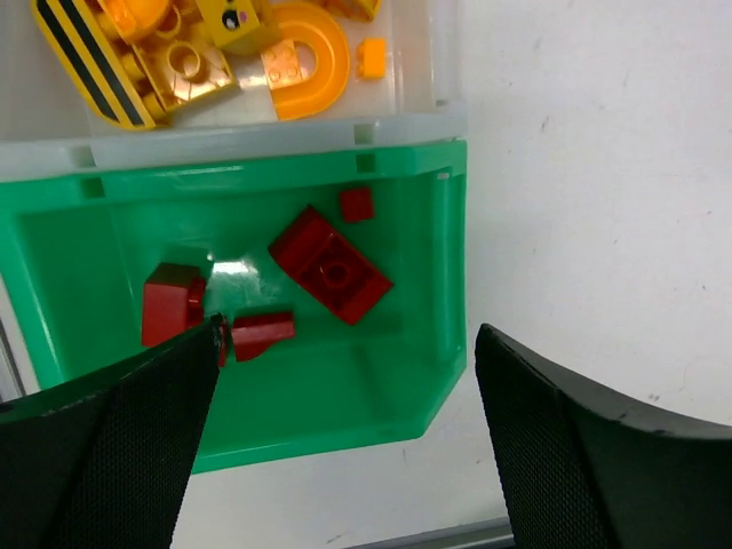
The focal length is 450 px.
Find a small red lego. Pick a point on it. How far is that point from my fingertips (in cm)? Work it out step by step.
Where the fingertips would meet: pixel (346, 330), depth ≈ 14.9 cm
Small red lego: pixel (311, 251), depth ≈ 21.9 cm
Ahead = object depth − fingertip depth = 21.9 − 14.9 = 7.0 cm
Right of the fingertips ≈ -2.0 cm
Down from the fingertips ≈ -3.0 cm
Distance = √(ahead² + right² + down²) = √(7.0² + (-2.0)² + (-3.0)²) = 7.9 cm
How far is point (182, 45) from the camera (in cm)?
17.8
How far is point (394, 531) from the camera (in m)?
0.313
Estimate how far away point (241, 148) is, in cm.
14.5
